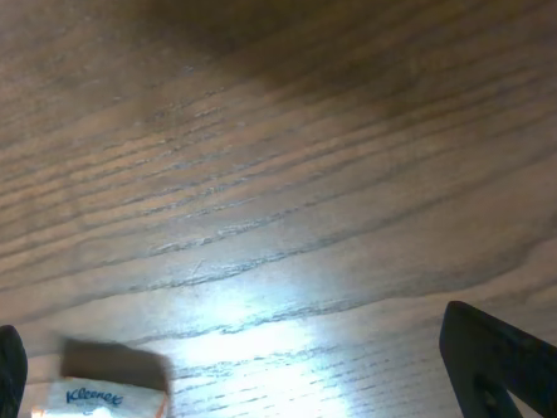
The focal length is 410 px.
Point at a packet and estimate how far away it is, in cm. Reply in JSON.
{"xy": [99, 404], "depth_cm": 18.1}
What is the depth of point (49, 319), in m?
0.190
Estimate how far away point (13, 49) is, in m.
0.166
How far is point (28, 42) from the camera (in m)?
0.165
